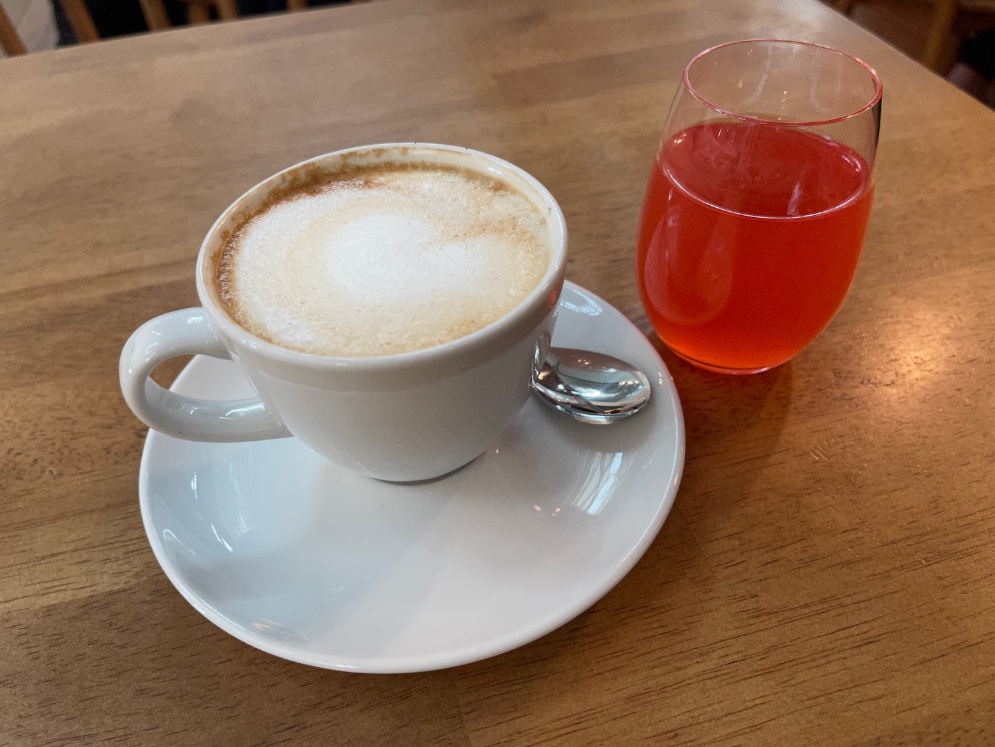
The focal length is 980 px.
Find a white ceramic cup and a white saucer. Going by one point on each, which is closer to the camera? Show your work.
White ceramic cup: at (358, 390), depth: about 23.6 cm
White saucer: at (414, 538), depth: about 26.3 cm
Comparison: 23.6 < 26.3
Answer: white ceramic cup
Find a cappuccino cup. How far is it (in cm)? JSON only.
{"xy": [370, 311], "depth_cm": 25.7}
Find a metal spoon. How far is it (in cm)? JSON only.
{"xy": [591, 386], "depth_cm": 29.4}
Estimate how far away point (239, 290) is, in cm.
26.6
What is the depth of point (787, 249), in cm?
27.4
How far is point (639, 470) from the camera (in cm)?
27.1
